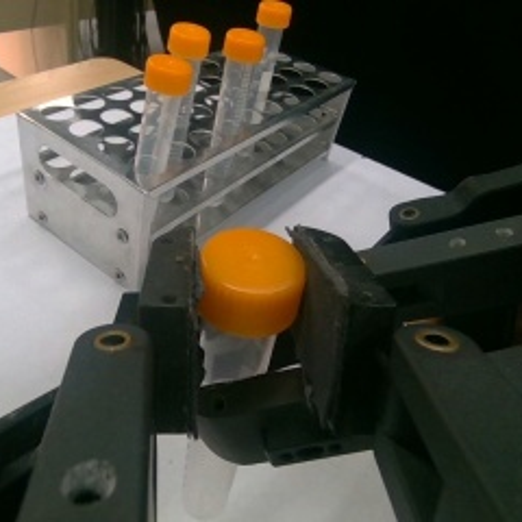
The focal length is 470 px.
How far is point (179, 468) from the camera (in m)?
0.204
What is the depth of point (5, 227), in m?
0.304
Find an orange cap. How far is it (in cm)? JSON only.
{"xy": [251, 262], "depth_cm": 9.3}
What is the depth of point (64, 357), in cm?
23.8
